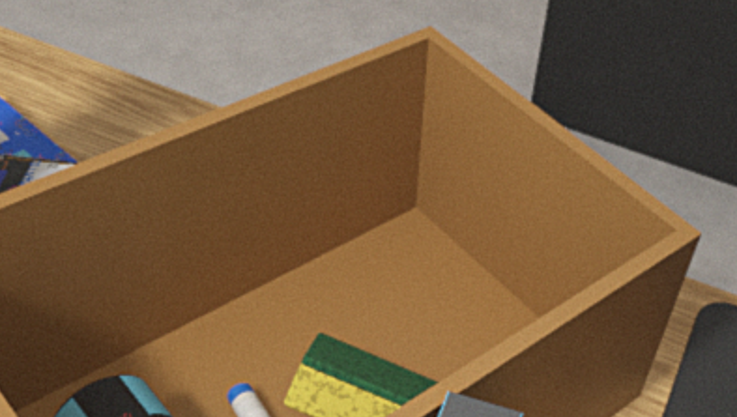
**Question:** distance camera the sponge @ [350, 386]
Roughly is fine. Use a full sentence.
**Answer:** The sponge @ [350, 386] lies at roughly 617 millimetres from the camera.

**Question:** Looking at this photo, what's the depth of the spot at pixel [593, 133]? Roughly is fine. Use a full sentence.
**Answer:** The distance between the lens and the spot at pixel [593, 133] is 1890 millimetres.

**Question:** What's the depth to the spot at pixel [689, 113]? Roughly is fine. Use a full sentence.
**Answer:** From where the picture was taken, the spot at pixel [689, 113] is about 1758 millimetres away.

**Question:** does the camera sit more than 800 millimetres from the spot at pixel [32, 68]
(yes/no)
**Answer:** Yes

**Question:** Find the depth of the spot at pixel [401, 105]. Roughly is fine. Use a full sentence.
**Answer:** The camera depth at the spot at pixel [401, 105] is 743 millimetres.

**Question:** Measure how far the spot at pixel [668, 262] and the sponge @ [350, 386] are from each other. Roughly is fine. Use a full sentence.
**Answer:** Taking depth into account, the spot at pixel [668, 262] and the sponge @ [350, 386] are 211 millimetres apart.

